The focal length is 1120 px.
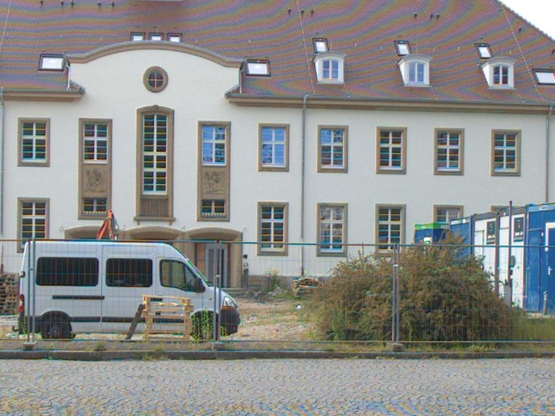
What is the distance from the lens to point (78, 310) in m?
26.6

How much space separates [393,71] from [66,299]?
35.0m

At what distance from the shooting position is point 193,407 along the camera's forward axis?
1226cm

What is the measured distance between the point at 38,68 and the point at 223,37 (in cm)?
991

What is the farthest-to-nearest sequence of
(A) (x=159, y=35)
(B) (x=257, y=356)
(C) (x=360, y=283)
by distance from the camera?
(A) (x=159, y=35), (C) (x=360, y=283), (B) (x=257, y=356)

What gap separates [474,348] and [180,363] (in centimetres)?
662

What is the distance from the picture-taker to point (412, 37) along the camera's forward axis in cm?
6126

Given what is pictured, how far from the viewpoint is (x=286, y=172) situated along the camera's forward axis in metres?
56.0

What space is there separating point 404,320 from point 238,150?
3394 centimetres

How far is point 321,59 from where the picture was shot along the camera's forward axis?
5747cm

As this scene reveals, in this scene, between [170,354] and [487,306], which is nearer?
[170,354]

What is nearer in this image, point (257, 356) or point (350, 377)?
point (350, 377)

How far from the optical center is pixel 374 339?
887 inches

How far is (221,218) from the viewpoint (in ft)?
182

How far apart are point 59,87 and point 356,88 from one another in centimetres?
1474

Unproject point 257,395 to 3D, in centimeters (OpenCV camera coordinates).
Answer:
(-24, 214, 1334)

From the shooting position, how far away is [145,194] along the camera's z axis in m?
55.4

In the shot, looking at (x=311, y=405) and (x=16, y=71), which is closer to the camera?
(x=311, y=405)

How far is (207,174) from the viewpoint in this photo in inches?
2185

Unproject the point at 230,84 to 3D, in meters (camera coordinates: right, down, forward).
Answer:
(-2.32, -5.86, 55.98)

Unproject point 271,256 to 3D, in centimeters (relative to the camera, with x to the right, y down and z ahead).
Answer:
(-28, 233, 5576)

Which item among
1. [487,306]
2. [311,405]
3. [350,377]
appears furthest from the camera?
[487,306]

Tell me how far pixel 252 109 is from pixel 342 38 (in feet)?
25.6
